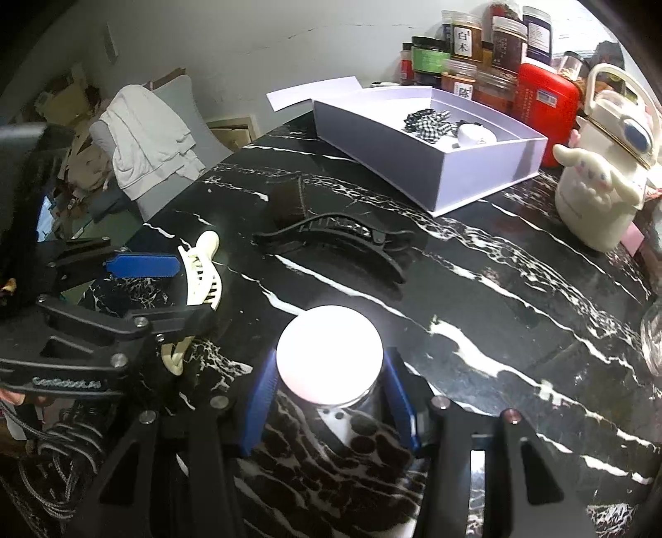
The camera sees pixel (222,197) at a depth of 0.25 m.
Of the pair pixel (237,321) and pixel (267,240), the one farther out is pixel (267,240).
As for pixel (497,294) and pixel (516,166), the farther away is pixel (516,166).
From where the picture was taken, pixel (148,162) is about 0.61 m away.
The picture puts pixel (342,462) at a depth of 0.10 m.
